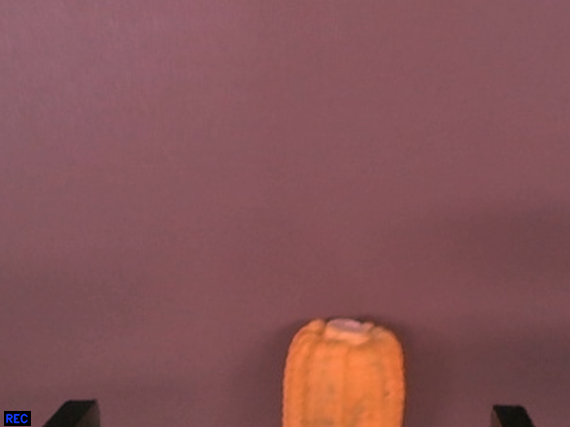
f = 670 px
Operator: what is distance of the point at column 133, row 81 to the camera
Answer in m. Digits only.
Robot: 0.297
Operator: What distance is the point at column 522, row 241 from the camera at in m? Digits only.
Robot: 0.287
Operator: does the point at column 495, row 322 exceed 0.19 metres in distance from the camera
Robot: yes
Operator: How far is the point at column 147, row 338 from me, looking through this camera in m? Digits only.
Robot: 0.314
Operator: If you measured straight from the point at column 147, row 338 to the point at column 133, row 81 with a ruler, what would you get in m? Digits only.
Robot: 0.116
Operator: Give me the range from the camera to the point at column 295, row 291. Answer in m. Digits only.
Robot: 0.303
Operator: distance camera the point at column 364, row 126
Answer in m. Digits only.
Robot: 0.288
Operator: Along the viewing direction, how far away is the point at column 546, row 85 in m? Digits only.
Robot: 0.275
